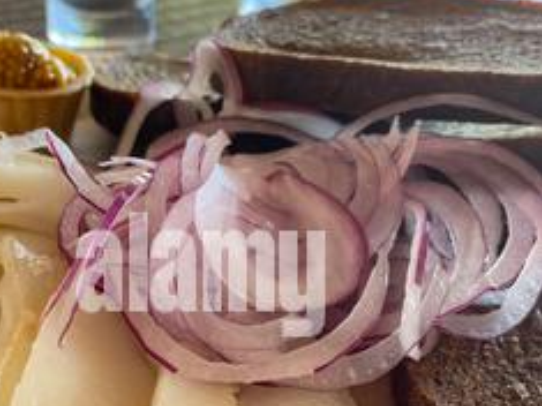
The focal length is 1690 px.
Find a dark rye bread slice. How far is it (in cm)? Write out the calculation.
Pixel: (128, 84)
Endpoints: (91, 107), (176, 58)
Size in the image = √((176 − 91)² + (107 − 58)²) = 98 px
Actual size ≈ 2.6 cm
Depth = focal length × actual size ÷ size in the image = 1690 × 2.6 ÷ 98 = 44.8 cm
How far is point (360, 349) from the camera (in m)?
0.353
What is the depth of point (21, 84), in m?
0.444
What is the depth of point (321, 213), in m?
0.371
